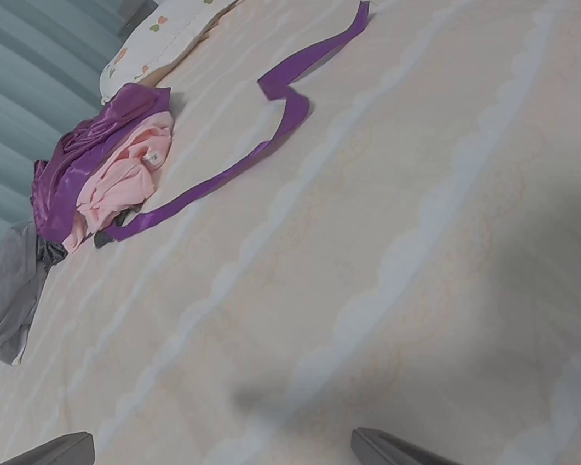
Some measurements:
Please report the distance between the lens and pixel 384,183.
Answer:
0.14 meters.
What depth would a depth sensor at the camera report for pixel 269,95?
Answer:
0.23 meters.
I need to know which is nearer the camera, pixel 82,104 or pixel 256,227.
Answer:
Pixel 256,227.
Depth of pixel 90,298 from the viewer?
Answer:
0.24 meters.
If I drew a straight line from pixel 90,298 to pixel 256,227, how long would it be?
Answer:
0.21 meters.
Identify the one closer to the camera: pixel 154,126 or pixel 338,304.
Answer:
Pixel 338,304.
how far apart pixel 384,183 and pixel 82,104
Answer:
1.56 meters.
